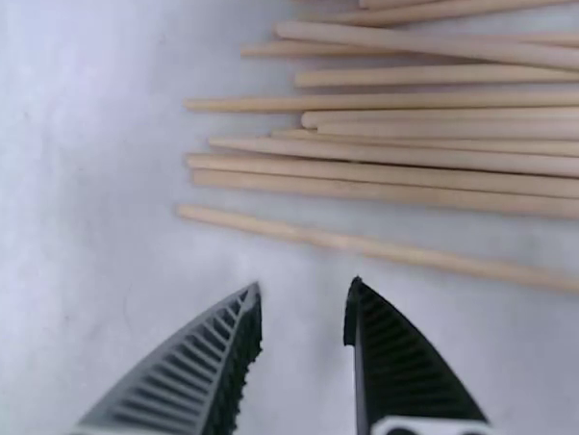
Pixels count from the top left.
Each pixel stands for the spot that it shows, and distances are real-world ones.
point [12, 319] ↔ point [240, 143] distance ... 11 cm
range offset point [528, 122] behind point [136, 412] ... 5 cm
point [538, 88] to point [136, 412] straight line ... 14 cm
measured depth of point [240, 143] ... 15 cm
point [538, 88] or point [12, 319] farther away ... point [12, 319]
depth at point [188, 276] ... 15 cm
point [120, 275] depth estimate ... 16 cm
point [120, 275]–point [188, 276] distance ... 3 cm
